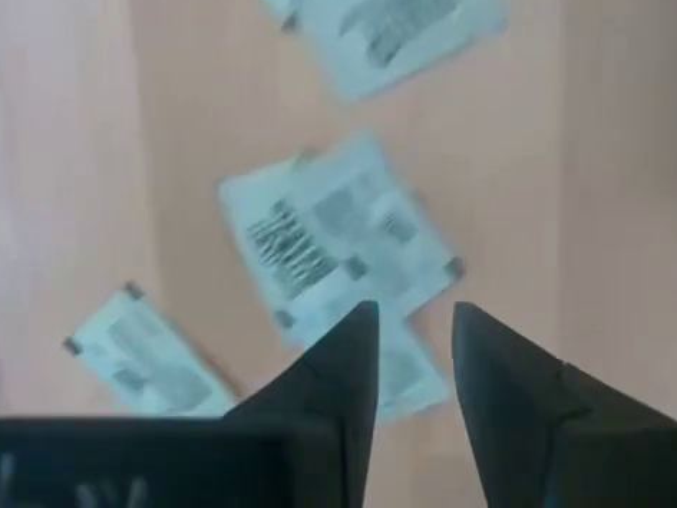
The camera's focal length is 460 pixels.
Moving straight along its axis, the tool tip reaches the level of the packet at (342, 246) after 6cm.
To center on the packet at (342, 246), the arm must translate left.
